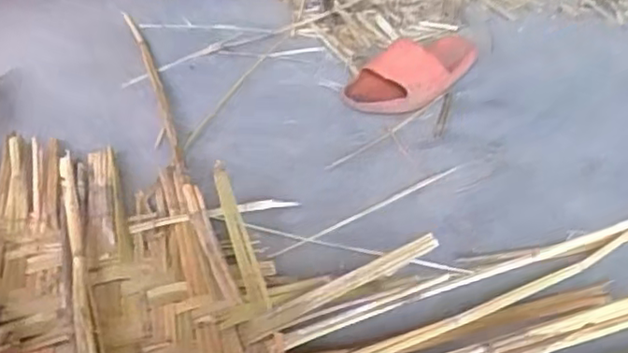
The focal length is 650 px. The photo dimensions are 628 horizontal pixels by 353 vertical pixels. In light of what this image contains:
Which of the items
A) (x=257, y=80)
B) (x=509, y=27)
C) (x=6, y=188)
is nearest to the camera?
(x=6, y=188)

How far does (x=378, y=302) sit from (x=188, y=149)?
431 mm

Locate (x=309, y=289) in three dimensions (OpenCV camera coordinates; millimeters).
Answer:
(-4, 105, 602)

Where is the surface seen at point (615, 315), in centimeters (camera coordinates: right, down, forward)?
(25.5, 11.7, 54.9)

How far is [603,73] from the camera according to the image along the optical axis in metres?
1.042

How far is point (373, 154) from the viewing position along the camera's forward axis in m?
0.869

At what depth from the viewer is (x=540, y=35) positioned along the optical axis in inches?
45.09

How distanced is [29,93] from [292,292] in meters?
0.833

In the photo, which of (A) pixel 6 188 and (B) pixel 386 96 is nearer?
(A) pixel 6 188

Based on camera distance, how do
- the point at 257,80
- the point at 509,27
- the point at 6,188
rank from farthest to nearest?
the point at 509,27 → the point at 257,80 → the point at 6,188

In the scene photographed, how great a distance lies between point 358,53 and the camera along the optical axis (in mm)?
1126

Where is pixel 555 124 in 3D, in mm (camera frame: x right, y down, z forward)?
(339, -73, 910)

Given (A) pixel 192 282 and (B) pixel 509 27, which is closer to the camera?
(A) pixel 192 282

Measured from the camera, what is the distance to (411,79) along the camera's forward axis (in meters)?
0.990

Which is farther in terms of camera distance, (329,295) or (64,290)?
(64,290)

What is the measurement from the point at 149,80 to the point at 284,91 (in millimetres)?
217

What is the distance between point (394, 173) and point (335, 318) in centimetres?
29.5

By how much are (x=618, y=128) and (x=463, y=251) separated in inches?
13.96

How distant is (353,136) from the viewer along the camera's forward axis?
0.908 m

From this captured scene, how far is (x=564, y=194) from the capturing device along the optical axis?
2.672ft

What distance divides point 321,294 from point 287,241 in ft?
0.475

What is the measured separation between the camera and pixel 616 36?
1.164 m

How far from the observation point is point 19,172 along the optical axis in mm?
825
